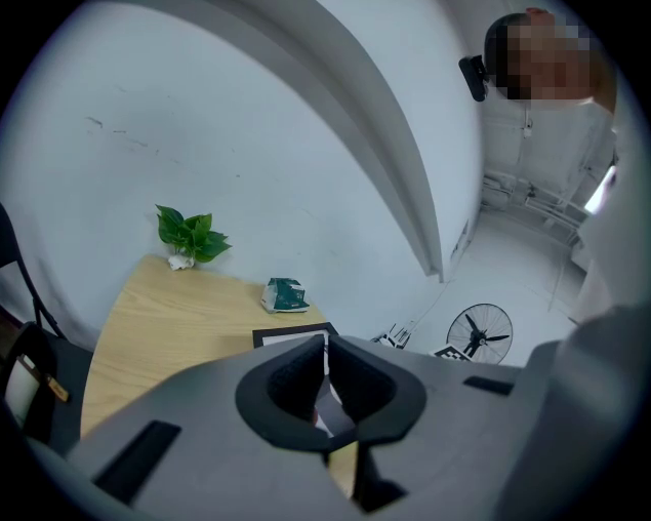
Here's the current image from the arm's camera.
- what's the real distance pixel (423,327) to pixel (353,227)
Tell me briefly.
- approx 245cm
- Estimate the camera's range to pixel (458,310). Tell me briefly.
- Estimated at 196cm.
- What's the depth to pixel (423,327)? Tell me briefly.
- Somewhere near 218cm.
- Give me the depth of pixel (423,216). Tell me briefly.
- It's roughly 93cm from the lens.
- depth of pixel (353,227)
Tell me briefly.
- About 70cm.
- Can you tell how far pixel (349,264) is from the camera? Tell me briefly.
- That's 81cm.
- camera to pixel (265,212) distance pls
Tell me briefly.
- Its depth is about 46cm.
